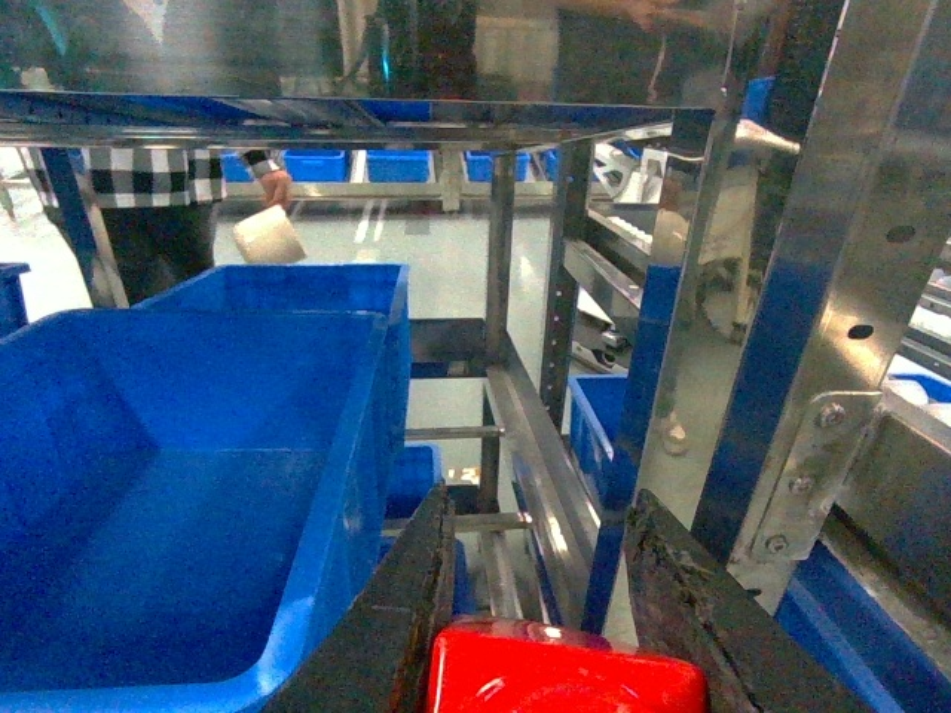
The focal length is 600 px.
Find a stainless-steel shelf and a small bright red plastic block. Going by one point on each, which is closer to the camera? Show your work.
Stainless-steel shelf: at (513, 403), depth ≈ 88.7 cm
Small bright red plastic block: at (565, 673), depth ≈ 6.7 cm
Comparison: 6.7 < 88.7
Closer to the camera: small bright red plastic block
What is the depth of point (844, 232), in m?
0.253
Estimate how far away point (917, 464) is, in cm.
29.2
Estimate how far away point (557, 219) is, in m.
0.936
